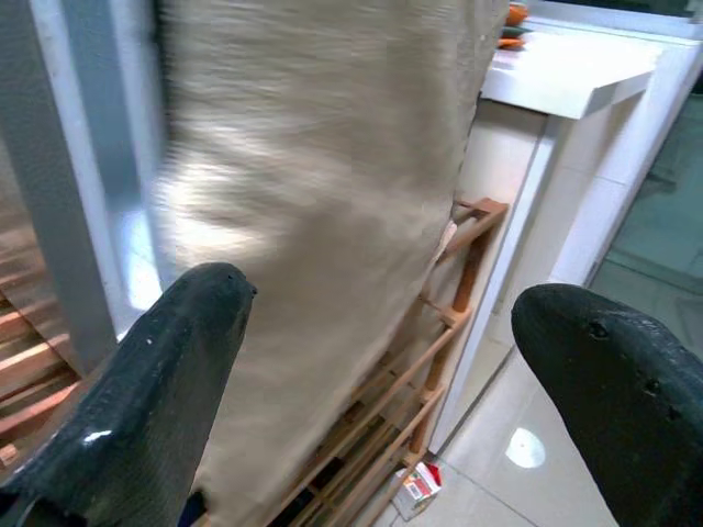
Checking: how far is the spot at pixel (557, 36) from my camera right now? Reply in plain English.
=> The range from the camera to the spot at pixel (557, 36) is 35.5 inches.
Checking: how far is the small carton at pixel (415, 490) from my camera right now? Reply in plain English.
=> The range from the camera to the small carton at pixel (415, 490) is 31.8 inches.
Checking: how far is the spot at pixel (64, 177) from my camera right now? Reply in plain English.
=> The range from the camera to the spot at pixel (64, 177) is 7.7 inches.
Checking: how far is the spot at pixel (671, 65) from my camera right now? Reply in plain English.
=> The range from the camera to the spot at pixel (671, 65) is 32.3 inches.
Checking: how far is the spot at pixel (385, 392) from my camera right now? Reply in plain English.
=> The range from the camera to the spot at pixel (385, 392) is 22.0 inches.
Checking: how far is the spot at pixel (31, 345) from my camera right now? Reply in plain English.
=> The range from the camera to the spot at pixel (31, 345) is 11.2 inches.
